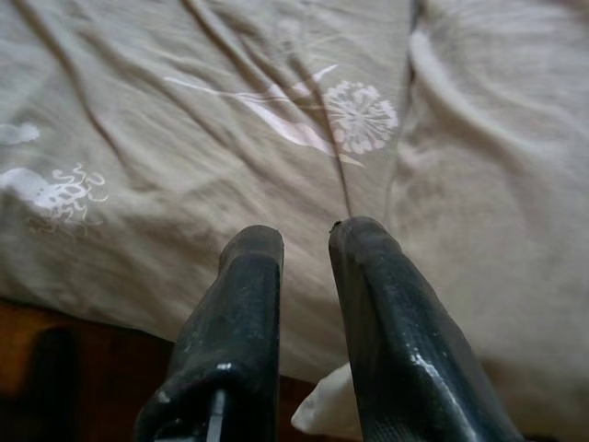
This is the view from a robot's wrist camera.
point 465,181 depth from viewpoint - 18 cm.
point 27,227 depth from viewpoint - 24 cm.
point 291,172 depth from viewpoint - 25 cm.
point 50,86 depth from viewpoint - 24 cm.
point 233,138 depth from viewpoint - 25 cm.
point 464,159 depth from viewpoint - 19 cm.
